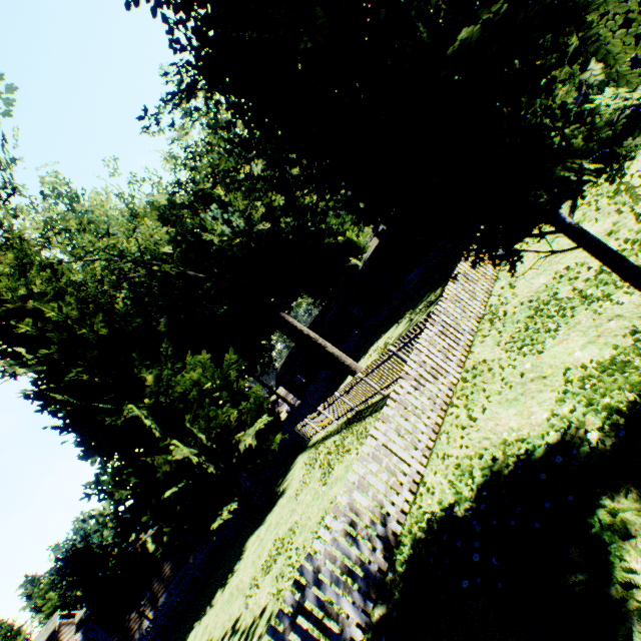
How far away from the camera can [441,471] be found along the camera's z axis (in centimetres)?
581

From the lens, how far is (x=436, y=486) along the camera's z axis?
222 inches

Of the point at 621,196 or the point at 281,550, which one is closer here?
the point at 621,196

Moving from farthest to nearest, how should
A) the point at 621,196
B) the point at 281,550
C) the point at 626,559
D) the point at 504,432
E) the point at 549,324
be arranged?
the point at 281,550 → the point at 621,196 → the point at 549,324 → the point at 504,432 → the point at 626,559

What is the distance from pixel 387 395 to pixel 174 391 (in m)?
10.8

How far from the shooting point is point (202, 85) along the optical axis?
3.93 meters

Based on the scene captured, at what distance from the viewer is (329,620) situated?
5684 mm

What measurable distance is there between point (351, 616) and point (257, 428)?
44.1ft

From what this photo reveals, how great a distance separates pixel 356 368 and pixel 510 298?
41.2 feet

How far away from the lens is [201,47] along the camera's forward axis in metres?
3.41

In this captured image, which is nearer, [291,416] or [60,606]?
[60,606]

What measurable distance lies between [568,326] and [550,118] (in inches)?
190

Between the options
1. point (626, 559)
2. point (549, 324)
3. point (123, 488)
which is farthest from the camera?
point (123, 488)

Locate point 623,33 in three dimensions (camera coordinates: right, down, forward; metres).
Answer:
(1.84, -1.75, 1.95)

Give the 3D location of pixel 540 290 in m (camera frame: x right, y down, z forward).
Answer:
(4.90, -0.66, 7.14)

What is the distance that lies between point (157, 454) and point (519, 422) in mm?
17004

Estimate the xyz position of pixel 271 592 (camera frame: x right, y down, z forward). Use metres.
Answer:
(-1.35, 7.58, 8.93)

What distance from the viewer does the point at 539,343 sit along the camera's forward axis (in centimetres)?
582

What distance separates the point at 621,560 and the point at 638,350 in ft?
7.88

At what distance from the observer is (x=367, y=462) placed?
5926mm

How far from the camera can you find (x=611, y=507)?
2.96 metres

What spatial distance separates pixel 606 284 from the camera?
5215 millimetres

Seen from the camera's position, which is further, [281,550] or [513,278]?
[281,550]
